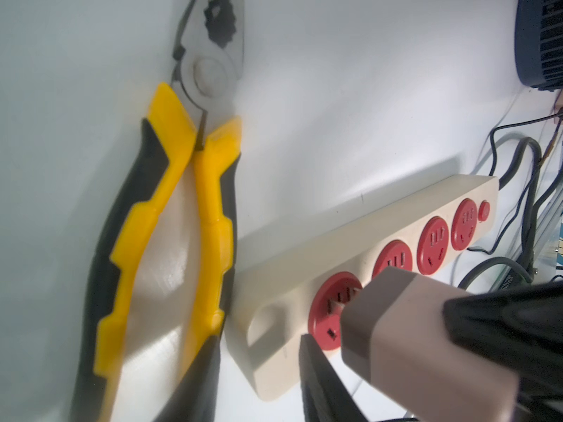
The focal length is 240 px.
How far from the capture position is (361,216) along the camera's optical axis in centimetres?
16.5

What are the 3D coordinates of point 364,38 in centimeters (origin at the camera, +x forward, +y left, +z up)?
(14.1, -4.7, 9.3)

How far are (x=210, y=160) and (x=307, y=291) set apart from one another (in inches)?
2.61

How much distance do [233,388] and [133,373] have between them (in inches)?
2.13

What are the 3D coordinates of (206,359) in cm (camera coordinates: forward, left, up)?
(7.6, 2.5, -4.6)

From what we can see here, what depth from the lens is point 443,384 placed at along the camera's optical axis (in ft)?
0.223

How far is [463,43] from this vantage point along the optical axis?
207 millimetres

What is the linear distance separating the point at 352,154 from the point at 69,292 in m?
0.151

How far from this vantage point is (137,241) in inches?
2.90

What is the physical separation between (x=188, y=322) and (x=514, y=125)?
362 mm

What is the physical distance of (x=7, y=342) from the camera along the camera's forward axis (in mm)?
68

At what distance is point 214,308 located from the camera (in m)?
0.093

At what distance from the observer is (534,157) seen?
37.1 centimetres

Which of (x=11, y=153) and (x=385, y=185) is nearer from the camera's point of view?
(x=11, y=153)

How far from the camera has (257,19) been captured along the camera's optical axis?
0.331 ft

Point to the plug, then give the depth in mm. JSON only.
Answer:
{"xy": [414, 328], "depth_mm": 81}

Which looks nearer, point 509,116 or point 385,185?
point 385,185

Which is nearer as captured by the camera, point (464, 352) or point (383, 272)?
point (464, 352)
